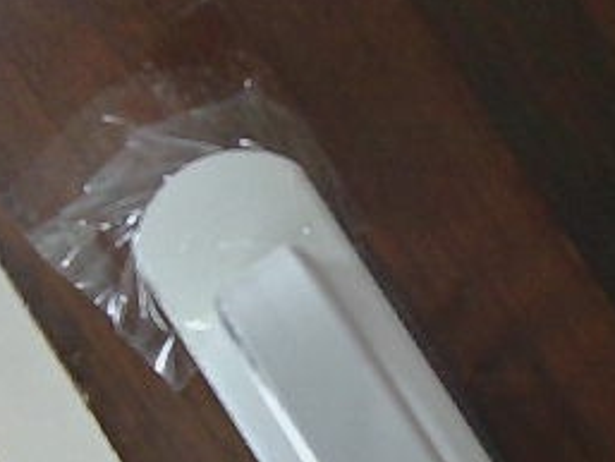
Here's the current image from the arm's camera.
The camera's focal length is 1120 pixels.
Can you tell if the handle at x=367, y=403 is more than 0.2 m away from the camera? No.
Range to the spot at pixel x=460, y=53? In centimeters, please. About 26.3 cm.
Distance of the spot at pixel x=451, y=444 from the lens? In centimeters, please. About 14.8 cm.
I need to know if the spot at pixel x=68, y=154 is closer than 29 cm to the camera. Yes.
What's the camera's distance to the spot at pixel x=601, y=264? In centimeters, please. About 25.0 cm.
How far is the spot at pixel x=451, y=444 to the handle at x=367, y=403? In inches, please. About 0.5 in.
